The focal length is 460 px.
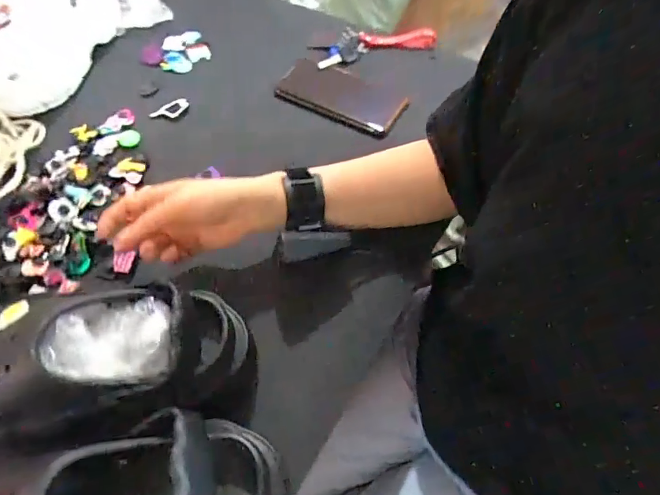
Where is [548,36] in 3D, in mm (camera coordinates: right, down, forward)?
(175, -169, 369)

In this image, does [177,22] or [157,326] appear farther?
[177,22]

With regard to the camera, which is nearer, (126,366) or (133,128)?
(126,366)

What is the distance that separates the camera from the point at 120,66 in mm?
626

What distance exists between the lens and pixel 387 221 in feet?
1.512

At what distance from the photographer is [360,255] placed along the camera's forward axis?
45.3 centimetres

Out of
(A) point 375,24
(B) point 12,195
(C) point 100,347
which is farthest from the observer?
(A) point 375,24

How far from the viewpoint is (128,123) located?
57.5 cm

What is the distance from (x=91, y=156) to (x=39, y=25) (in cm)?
18.4

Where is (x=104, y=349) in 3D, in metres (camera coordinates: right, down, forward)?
(-0.162, 0.073, 0.331)

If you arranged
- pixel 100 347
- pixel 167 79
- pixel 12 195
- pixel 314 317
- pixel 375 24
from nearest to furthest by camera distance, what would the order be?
pixel 100 347, pixel 314 317, pixel 12 195, pixel 167 79, pixel 375 24

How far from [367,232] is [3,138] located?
0.471 metres

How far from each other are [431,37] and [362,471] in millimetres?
572

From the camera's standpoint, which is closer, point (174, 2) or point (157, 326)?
point (157, 326)

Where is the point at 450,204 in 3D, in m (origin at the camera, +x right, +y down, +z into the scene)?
(0.124, -0.044, 0.475)

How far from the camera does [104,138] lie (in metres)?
0.563

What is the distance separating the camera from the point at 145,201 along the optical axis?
40.5 centimetres

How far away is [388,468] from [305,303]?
290 mm

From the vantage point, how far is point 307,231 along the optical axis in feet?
1.382

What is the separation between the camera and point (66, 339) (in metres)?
0.323

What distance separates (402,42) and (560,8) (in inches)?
11.65

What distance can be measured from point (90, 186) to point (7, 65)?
0.615 feet

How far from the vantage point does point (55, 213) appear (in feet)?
1.615
